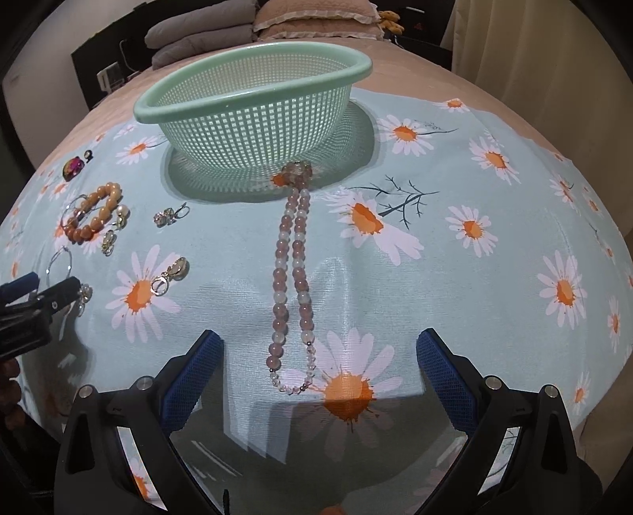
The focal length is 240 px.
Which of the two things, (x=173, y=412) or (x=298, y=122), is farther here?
(x=298, y=122)

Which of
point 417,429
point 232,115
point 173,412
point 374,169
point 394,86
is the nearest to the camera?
point 173,412

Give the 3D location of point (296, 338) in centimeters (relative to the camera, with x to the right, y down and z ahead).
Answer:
(-0.9, 3.5, 11.2)

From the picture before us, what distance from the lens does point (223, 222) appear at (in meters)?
0.15

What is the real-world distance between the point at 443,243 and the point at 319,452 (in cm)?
13.4

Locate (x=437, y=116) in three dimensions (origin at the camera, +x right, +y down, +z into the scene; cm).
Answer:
(15.0, -18.0, 23.1)

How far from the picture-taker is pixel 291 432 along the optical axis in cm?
9.2

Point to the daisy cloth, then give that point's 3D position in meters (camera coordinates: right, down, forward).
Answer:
(455, 277), at (0.081, 0.008, 0.124)

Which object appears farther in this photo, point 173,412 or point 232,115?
point 232,115

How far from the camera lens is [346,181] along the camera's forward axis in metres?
0.17

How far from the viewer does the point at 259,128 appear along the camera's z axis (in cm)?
12.8

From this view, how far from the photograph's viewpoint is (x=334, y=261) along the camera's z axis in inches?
5.04

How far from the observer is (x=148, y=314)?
11.5cm

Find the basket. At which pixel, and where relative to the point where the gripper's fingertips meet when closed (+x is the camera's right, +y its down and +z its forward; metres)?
[253,79], offset (-0.078, -0.263, 0.102)

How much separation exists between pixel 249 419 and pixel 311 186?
14.8 centimetres

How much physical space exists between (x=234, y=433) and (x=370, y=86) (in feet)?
1.37

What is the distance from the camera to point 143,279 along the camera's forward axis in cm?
12.5

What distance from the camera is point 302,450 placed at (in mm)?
87

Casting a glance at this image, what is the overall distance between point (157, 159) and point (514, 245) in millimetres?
334
